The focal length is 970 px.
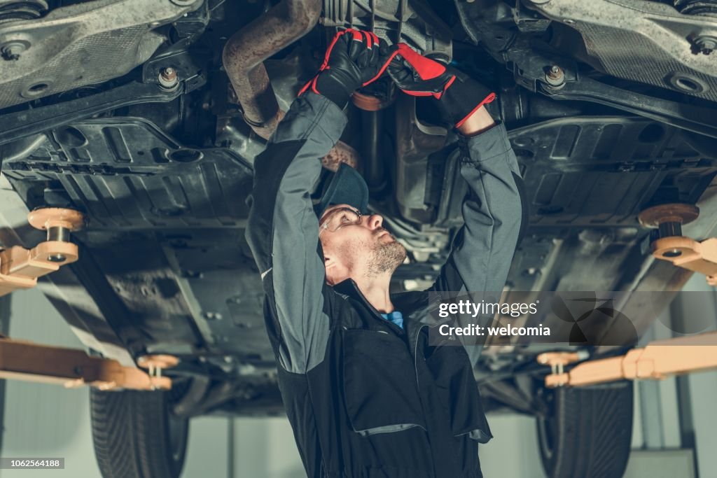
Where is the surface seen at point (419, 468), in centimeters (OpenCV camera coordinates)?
(16, 61, 255)

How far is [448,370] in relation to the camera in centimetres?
276

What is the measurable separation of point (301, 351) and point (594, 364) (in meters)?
2.17

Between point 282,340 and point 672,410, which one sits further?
point 672,410

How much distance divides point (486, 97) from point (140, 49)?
102 cm

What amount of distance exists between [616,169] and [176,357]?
2338mm

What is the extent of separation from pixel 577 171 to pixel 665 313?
146 cm

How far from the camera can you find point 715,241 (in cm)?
357

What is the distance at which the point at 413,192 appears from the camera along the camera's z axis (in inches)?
134

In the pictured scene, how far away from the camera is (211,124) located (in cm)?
322

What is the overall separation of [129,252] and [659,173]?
2.07 metres

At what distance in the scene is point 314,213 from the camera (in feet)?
8.70

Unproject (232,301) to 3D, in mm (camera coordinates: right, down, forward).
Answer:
(-548, 270, 4188)

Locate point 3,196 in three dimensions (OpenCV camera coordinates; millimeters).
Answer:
(-1290, -155, 3510)

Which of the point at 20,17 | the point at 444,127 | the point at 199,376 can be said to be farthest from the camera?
the point at 199,376

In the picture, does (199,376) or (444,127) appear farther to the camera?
(199,376)

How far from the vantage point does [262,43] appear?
8.81 feet

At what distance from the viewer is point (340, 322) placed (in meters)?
2.76

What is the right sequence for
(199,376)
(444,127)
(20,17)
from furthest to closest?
(199,376), (444,127), (20,17)

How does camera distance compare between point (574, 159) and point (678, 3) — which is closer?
point (678, 3)

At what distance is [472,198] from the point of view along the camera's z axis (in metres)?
2.96

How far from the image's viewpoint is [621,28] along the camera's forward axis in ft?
8.55

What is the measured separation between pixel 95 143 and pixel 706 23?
6.27ft
